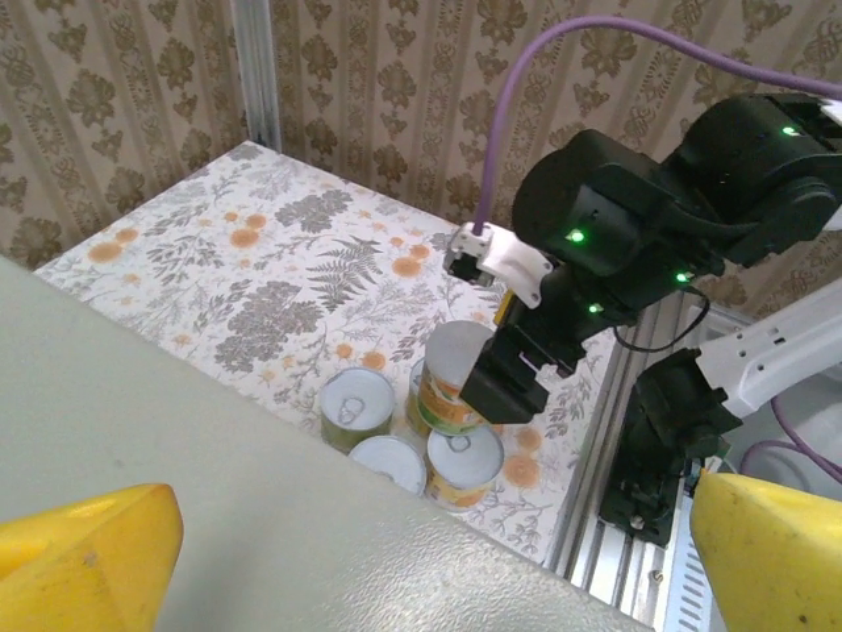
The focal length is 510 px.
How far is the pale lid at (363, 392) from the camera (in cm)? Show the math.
Real size ≈ 7.0 cm
Endpoints: (334, 423), (381, 375)
Apparent size = √((381 - 334)² + (423 - 375)²) = 67 px
Distance from the camera = focal length × real size / apparent size = 510 × 7.0 / 67 = 53.3 cm
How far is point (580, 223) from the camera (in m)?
0.27
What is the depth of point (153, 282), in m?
0.66
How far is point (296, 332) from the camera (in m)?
0.64
